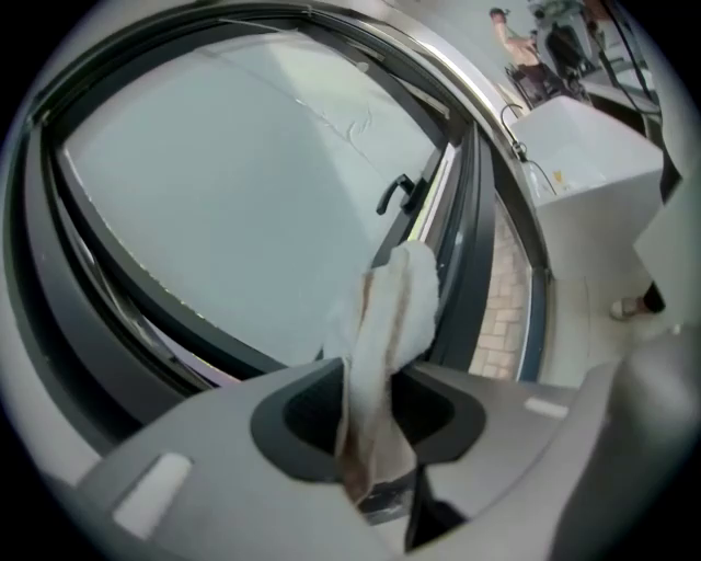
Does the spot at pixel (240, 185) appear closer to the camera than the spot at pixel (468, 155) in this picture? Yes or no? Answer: Yes
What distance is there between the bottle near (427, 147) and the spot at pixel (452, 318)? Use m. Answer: No bottle in this image
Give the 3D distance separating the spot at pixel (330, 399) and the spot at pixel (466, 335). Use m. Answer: 0.130
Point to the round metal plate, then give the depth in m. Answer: Can't see any round metal plate
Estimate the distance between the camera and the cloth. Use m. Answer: 0.098
